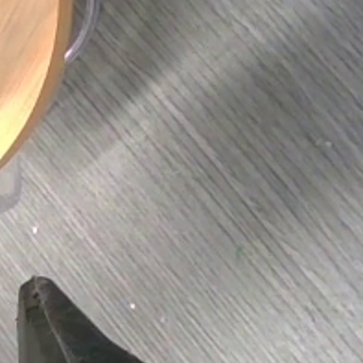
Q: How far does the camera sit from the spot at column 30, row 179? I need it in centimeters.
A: Maybe 29.3 centimeters.
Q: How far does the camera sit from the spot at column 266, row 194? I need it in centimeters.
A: Maybe 28.0 centimeters.
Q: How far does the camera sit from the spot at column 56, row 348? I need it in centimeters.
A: Maybe 10.1 centimeters.
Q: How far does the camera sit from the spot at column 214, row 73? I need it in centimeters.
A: Maybe 27.6 centimeters.
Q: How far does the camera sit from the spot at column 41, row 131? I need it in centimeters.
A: Maybe 28.9 centimeters.
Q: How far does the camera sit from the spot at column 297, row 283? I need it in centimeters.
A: Maybe 28.4 centimeters.
